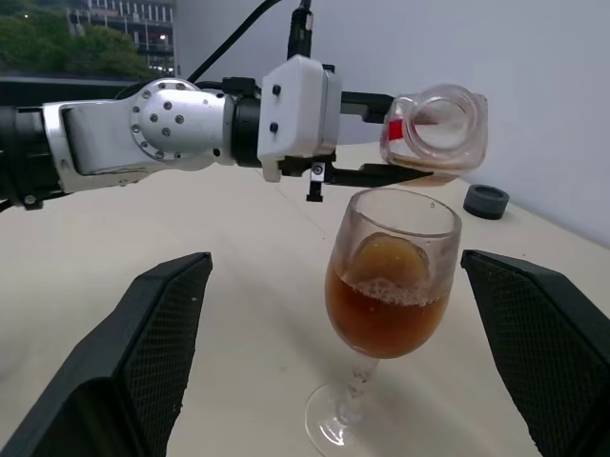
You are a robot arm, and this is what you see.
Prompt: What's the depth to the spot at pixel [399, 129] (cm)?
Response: 22.1 centimetres

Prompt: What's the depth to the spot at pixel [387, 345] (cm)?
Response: 22.1 centimetres

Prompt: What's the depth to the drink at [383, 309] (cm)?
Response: 20.8 centimetres

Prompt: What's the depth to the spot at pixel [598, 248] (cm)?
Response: 55.5 centimetres

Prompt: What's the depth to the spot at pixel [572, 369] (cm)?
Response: 6.3 centimetres

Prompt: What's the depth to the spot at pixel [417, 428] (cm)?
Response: 27.3 centimetres

